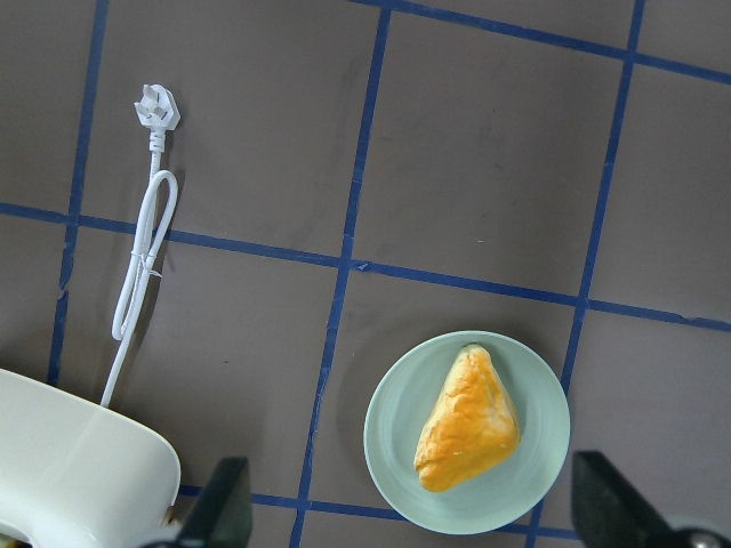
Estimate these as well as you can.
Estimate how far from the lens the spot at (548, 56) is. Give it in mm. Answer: I'd say 496 millimeters.
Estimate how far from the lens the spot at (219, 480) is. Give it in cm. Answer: Estimated at 13.1 centimeters.
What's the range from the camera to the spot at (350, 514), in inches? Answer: 20.7 inches from the camera.
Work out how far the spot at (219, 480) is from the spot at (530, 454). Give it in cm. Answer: roughly 46.1 centimeters
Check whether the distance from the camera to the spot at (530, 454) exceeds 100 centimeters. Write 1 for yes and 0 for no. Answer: 0
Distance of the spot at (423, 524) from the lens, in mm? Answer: Depth: 510 millimeters.
